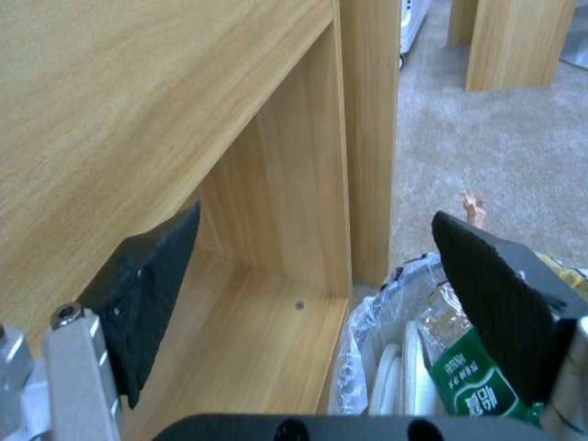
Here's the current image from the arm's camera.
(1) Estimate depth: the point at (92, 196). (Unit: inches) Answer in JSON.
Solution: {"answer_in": 4.0}
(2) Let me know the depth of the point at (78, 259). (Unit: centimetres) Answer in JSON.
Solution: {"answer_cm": 9.9}
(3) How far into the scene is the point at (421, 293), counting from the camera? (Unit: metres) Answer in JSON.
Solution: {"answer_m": 0.255}
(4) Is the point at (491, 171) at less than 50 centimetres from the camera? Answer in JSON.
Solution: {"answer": false}
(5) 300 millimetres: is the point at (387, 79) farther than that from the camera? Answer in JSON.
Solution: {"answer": true}
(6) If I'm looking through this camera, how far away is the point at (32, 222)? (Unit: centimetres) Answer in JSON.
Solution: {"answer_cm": 8.7}
